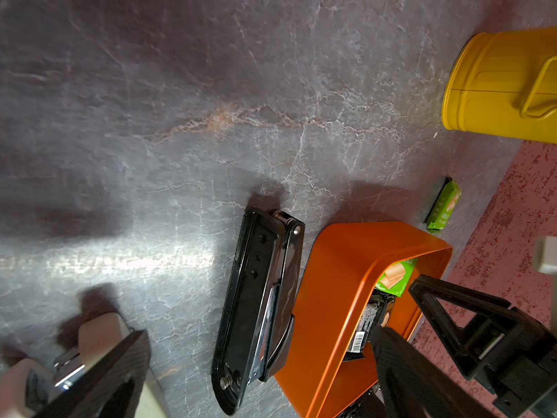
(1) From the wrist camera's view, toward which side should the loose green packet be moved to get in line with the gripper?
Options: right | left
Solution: left
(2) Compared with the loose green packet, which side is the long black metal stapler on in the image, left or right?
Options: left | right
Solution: left
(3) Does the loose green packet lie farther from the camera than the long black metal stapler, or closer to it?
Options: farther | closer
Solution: farther
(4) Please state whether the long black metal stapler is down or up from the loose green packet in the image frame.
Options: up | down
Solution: down
